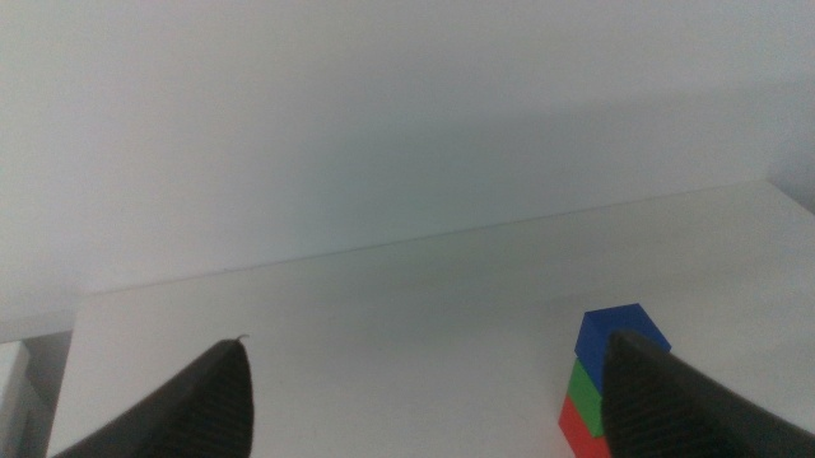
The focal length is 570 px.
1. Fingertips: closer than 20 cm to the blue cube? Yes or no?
No.
